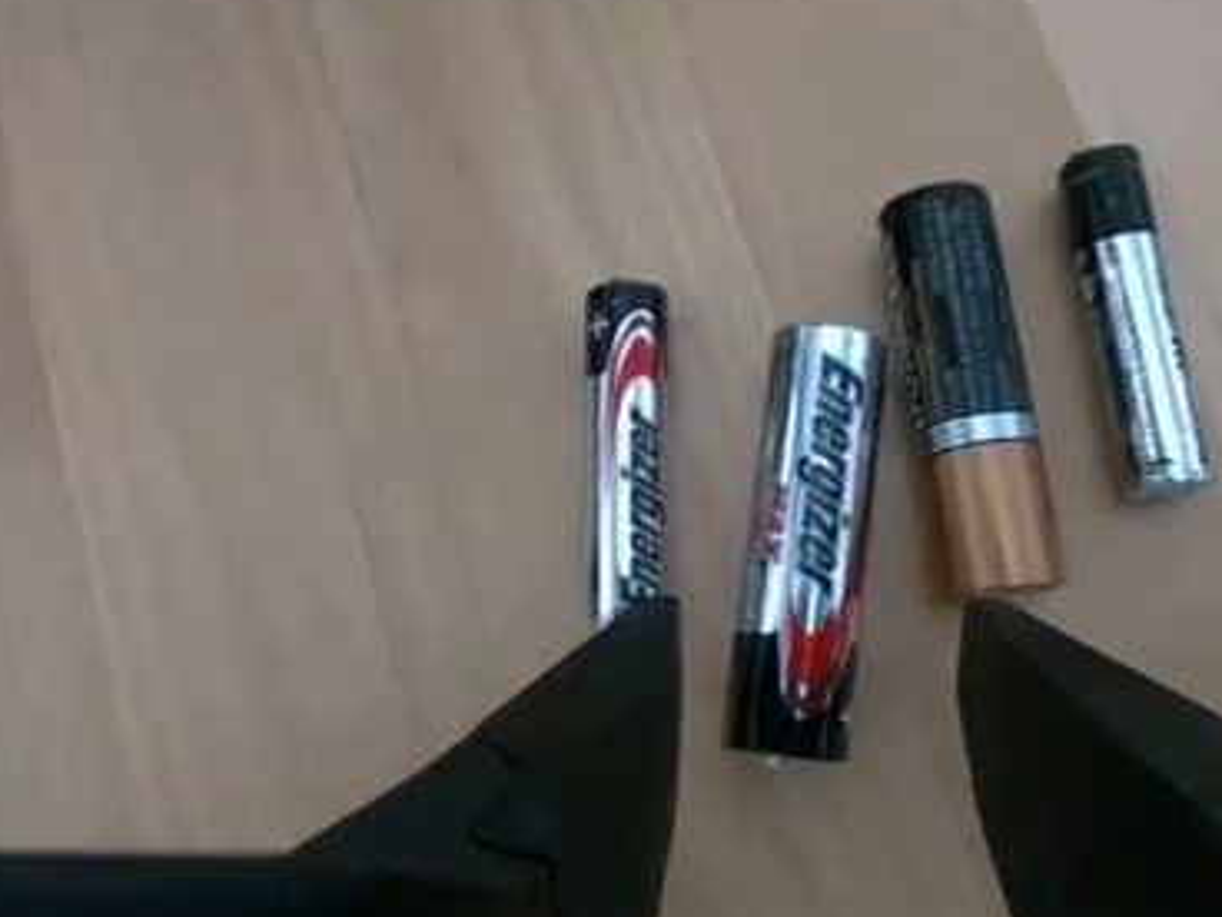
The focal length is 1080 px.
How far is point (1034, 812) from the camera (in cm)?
8.7
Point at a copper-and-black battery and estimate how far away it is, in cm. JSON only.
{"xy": [967, 380], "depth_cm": 12.1}
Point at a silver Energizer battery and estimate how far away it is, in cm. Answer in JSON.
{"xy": [1160, 440], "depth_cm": 12.2}
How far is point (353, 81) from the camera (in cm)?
14.5
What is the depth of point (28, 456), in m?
0.136
